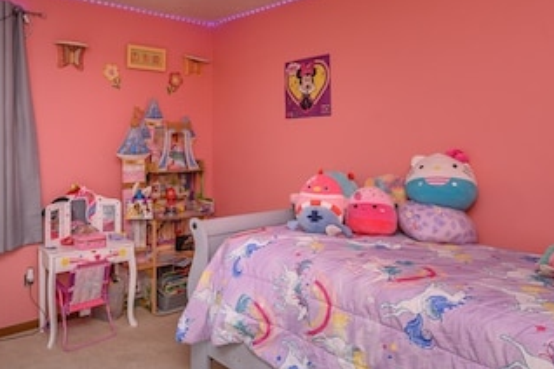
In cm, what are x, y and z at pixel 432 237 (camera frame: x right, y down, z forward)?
(78, 26, 259)

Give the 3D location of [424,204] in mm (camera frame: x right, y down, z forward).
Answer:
(767, 92, 2683)

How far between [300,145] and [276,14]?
1.04 metres

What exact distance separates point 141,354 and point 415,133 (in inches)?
83.8

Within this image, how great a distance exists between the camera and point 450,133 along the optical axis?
2.75 metres

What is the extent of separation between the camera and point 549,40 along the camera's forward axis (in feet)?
7.82

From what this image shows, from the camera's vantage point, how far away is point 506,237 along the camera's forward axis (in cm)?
263

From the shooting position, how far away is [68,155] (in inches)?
124

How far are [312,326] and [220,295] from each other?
1.82 ft

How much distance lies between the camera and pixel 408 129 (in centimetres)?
289

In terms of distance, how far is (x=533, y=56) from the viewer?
2.44 m

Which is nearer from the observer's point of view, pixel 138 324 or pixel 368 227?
pixel 368 227

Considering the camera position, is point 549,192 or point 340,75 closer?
point 549,192

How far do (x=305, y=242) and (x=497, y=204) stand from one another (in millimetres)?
1046

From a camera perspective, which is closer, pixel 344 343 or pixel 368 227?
pixel 344 343

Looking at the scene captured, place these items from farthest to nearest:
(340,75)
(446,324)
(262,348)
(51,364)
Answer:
1. (340,75)
2. (51,364)
3. (262,348)
4. (446,324)

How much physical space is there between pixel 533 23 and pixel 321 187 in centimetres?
135

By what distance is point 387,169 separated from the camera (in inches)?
118

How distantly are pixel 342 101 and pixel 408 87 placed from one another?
460mm

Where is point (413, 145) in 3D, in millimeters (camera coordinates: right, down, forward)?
(780, -249, 2885)

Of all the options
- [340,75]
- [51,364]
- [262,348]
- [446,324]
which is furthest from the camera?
[340,75]

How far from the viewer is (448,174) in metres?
2.63

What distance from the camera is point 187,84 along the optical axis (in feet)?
12.6
